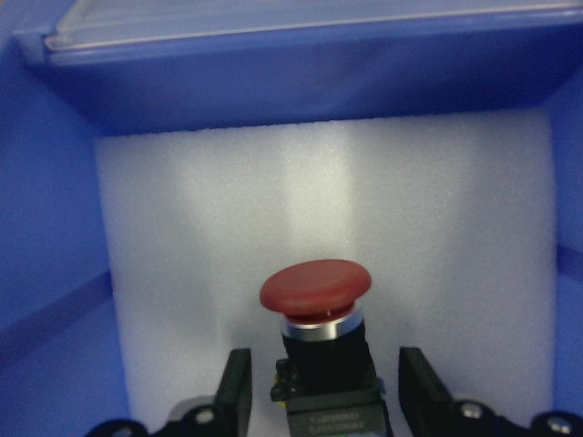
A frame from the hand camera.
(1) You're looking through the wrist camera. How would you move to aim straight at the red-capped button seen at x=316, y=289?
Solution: Move 0.2 inches left and 1.4 inches up.
